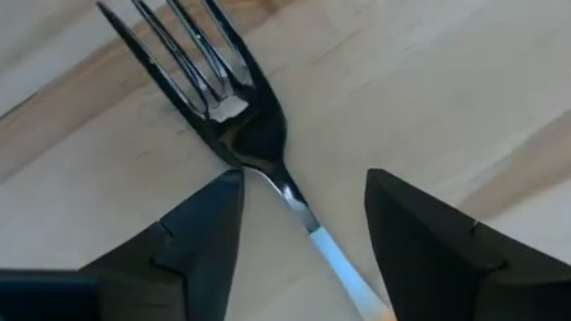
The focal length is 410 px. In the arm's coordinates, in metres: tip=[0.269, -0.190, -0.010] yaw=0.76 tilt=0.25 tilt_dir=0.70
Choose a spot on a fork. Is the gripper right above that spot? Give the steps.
Fork: at (230, 103)
Where the gripper would land: (308, 189)
Error right in the picture ~ -0.020 m
Error up in the picture ~ 0.027 m
Picture right, in the arm's axes = (cos(yaw), sin(yaw)) = (cos(0.76), sin(0.76)) = (0.725, 0.689)
Picture up, in the arm's axes = (-sin(yaw), cos(yaw)) = (-0.689, 0.725)
Move = error right * picture right + error up * picture up = -0.020 * (0.725, 0.689) + 0.027 * (-0.689, 0.725) = (-0.033, 0.006) m
Goal = tip + move = (0.269, -0.190) + (-0.033, 0.006) = (0.236, -0.184) m
Distance to move = sqrt((-0.033)**2 + 0.006**2) = 0.034 m
Lined up (within 0.02 m)? 0.034 >= 0.02, so no
